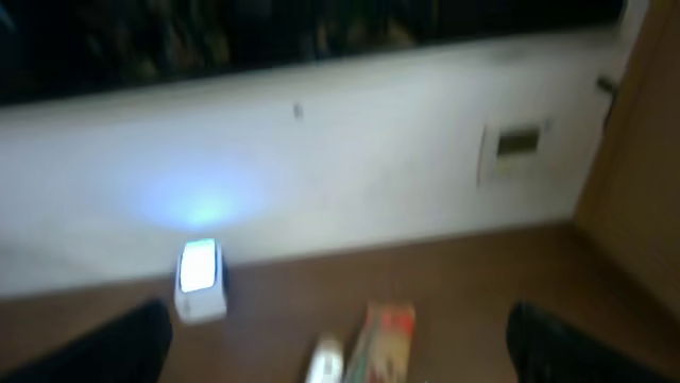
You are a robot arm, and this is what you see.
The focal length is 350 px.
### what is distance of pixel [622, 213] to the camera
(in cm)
62.8 centimetres.

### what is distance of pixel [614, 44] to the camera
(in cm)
57.9 centimetres.

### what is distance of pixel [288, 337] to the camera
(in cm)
59.3 centimetres.

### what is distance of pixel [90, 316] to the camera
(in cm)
67.5 centimetres.

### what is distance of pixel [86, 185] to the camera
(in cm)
64.9 centimetres.

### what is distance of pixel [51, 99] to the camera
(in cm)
53.5 centimetres.

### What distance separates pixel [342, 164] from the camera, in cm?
66.9 centimetres.

